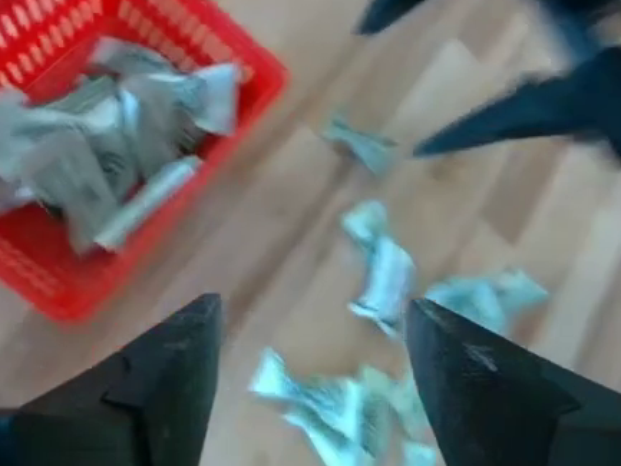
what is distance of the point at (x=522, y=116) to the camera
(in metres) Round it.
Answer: Close to 0.21 metres.
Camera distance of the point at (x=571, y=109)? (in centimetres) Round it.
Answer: About 19 centimetres.
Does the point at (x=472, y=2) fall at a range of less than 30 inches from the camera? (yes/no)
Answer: yes
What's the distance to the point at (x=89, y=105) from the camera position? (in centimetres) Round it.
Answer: Looks like 22 centimetres.
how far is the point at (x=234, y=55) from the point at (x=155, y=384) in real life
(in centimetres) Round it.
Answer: Somewhere around 20 centimetres.
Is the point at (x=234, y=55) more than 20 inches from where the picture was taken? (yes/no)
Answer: no
